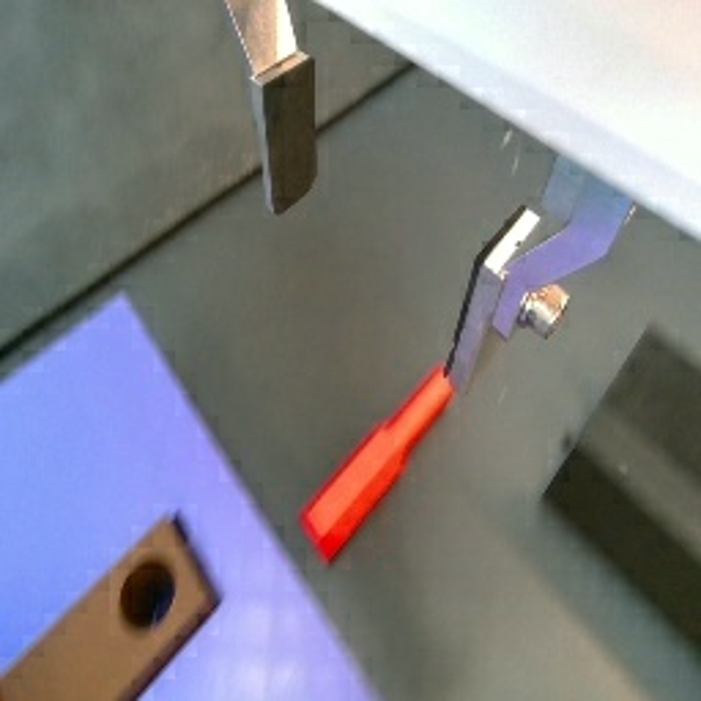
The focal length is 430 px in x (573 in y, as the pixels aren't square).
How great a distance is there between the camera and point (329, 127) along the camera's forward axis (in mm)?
378

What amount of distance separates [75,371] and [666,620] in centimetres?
28.5

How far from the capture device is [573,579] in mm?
205

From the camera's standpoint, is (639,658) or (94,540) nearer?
(94,540)

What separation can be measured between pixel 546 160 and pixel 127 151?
32.4 cm

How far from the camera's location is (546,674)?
0.187 meters

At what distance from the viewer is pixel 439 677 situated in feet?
0.616

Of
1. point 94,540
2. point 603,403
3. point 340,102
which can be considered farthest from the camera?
point 340,102

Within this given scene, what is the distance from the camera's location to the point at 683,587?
6.95 inches

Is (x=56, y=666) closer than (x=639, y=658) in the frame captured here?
Yes

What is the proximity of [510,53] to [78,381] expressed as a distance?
20.3 centimetres

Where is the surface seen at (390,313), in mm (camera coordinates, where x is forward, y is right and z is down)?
(282, 31, -20)

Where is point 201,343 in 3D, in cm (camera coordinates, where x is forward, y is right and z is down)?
(27.4, -9.0, -0.5)

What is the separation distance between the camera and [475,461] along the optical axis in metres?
0.234

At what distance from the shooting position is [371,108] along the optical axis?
1.285ft

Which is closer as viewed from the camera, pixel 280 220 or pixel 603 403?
pixel 603 403

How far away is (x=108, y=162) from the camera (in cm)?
29.2

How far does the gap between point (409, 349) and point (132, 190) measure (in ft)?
0.689

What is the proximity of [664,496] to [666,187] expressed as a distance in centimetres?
20.7

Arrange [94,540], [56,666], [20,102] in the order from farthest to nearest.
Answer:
[20,102] > [94,540] > [56,666]

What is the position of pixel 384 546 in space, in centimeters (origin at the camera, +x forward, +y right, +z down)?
(21.4, 2.1, 7.2)

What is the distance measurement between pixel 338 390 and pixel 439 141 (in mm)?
208

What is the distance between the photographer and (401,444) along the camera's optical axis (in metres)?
0.221
